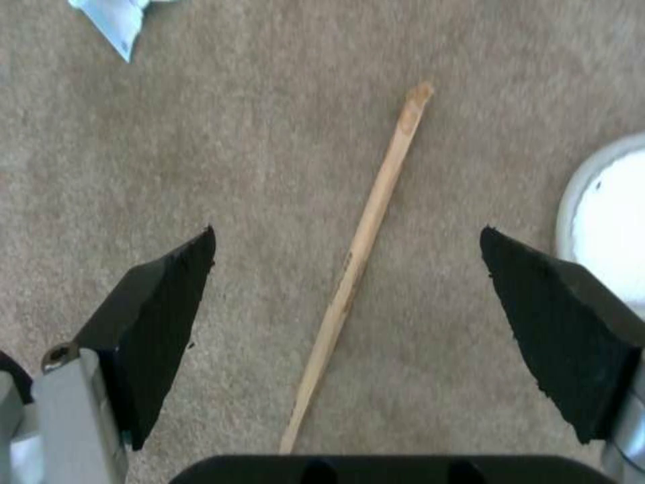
Estimate depth: the wooden stick seen at x=360, y=255.
About 22.4 cm
Estimate depth: the point at x=497, y=347.
About 21.5 cm
Estimate depth: the point at x=66, y=215.
About 31.7 cm
Estimate depth: the point at x=365, y=379.
About 24.3 cm
